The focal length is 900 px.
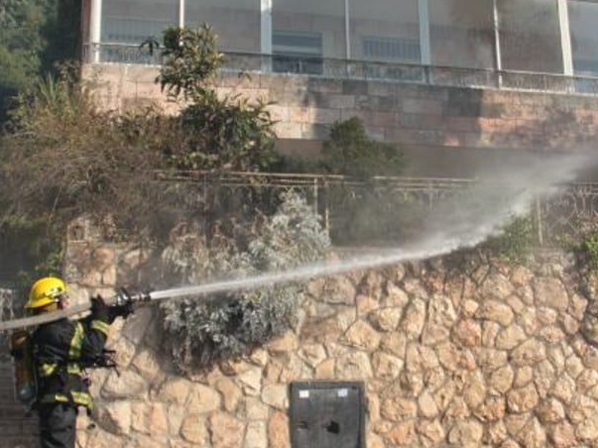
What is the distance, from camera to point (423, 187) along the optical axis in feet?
36.0

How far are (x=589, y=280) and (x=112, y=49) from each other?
863cm

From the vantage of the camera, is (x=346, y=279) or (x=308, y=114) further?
(x=308, y=114)

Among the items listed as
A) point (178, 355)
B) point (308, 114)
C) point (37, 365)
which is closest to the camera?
point (37, 365)

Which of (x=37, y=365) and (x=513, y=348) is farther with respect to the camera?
(x=513, y=348)

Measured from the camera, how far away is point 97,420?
9.33 m

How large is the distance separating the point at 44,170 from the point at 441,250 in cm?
452

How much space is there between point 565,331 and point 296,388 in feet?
10.7

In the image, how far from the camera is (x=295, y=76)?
50.5 feet

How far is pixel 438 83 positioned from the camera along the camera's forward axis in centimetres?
1617

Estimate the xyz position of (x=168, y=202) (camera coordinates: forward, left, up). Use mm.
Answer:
(9971, 1427, 239)

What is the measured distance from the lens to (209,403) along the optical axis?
950 centimetres

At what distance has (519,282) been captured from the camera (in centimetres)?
1051

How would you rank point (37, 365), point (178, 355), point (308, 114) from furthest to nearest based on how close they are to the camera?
point (308, 114) → point (178, 355) → point (37, 365)

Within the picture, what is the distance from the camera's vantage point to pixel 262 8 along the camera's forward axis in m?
15.7

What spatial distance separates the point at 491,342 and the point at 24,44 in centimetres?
3593

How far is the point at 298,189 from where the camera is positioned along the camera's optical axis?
34.1 ft

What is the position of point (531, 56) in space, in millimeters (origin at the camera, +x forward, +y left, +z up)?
(16861, -4445, 3218)

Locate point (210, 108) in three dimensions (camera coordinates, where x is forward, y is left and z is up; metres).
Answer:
(10.80, 1.05, 1.39)

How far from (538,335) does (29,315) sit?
5940 millimetres

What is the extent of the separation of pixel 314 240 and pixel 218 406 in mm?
2048

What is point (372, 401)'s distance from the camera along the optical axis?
9.84 meters

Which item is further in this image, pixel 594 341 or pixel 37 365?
pixel 594 341
